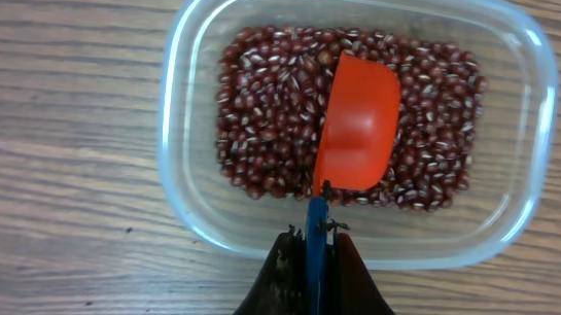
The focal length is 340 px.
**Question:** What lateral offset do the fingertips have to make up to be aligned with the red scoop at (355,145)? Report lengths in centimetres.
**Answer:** 1.3 cm to the right

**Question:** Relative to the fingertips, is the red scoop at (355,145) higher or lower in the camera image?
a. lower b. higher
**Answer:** b

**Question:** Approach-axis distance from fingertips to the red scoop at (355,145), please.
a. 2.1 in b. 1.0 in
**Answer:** a

